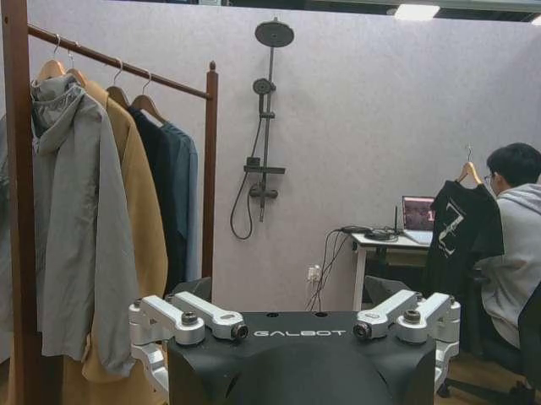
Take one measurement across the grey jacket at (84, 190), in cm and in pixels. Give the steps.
Actual size ≈ 59.6 cm
Endpoints: (82, 87), (88, 334)
Size in pixels = √((88 - 82)² + (334 - 87)²) = 247 px
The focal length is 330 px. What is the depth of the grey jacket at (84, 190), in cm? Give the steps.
Depth = focal length · actual size / size in pixels = 330 · 59.6 / 247 = 79.6 cm
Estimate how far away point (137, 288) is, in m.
0.766
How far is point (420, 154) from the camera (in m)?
2.315
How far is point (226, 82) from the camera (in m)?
2.289
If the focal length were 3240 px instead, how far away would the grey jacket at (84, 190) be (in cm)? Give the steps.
Depth = focal length · actual size / size in pixels = 3240 · 59.6 / 247 = 781.8 cm
